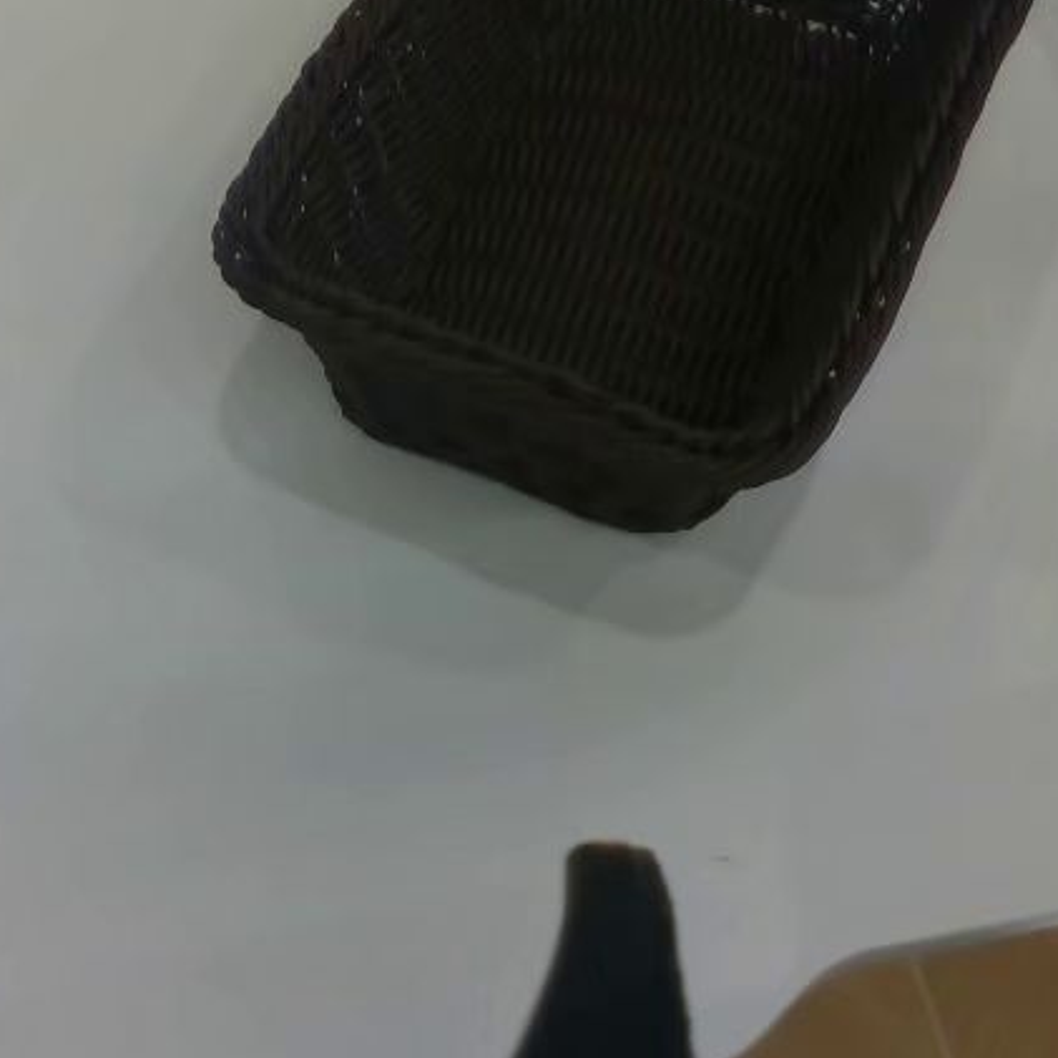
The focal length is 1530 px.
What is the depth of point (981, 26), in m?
0.500
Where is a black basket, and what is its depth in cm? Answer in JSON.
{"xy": [627, 229], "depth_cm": 58.9}
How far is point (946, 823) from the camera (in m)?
0.491
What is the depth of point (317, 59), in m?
0.501
